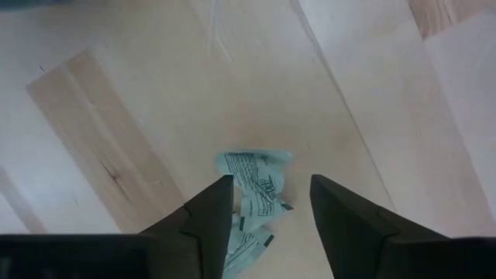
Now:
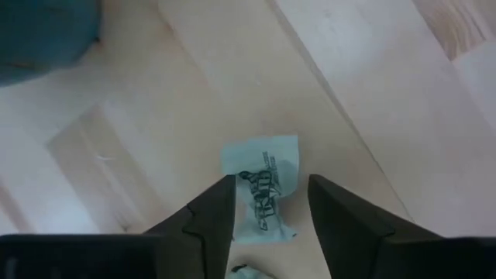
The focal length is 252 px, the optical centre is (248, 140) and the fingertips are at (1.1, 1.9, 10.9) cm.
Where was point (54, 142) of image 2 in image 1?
[37, 85]
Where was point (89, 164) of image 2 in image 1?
[77, 110]
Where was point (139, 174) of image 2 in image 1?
[132, 124]
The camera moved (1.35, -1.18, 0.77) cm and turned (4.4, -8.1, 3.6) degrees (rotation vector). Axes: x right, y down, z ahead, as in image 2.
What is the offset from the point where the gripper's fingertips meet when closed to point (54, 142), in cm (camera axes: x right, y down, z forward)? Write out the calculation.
Same point in image 1: (37, 85)
Lens distortion: small
Corrected for the turn = (37, 85) rotated by (-4.4, 8.1, -3.6) degrees = (91, 120)
Parallax in x = 91 - 54 = 37 px
Pixels from centre = 91 - 248 = -157 px
Depth = (focal length · move right - pixels from centre · move ahead) / parallax = (252 · 1.35 - (-157) · 0.77) / 37 = (340.2 - (-120.89)) / 37 = 461.09 / 37 = 12.5 cm
Right of the camera ≈ -9.8 cm
Down from the camera ≈ 0.1 cm
Offset = (right, down, depth) - fingertips = (-9.8, 0.1, 12.5) - (1.1, 1.9, 10.9) = (-10.9, -1.8, 1.6) cm
Between the fingers? no
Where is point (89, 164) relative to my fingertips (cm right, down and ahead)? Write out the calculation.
Same point in image 1: (77, 110)
Lens distortion: small
Corrected for the turn = (77, 110) rotated by (-4.4, 8.1, -3.6) degrees = (125, 140)
Parallax in x = 125 - 89 = 36 px
Pixels from centre = 125 - 248 = -123 px
Depth = (focal length · move right - pixels from centre · move ahead) / parallax = (252 · 1.35 - (-123) · 0.77) / 36 = (340.2 - (-94.71)) / 36 = 434.91 / 36 = 12.1 cm
Right of the camera = (x - centre x) · depth / focal length = (89 - 248) · 12.1 / 252 = -7.6 cm
Down from the camera = (y - centre y) · depth / focal length = (164 - 140) · 12.1 / 252 = 1.2 cm
Offset = (right, down, depth) - fingertips = (-7.6, 1.2, 12.1) - (1.1, 1.9, 10.9) = (-8.7, -0.7, 1.2) cm
Between the fingers? no
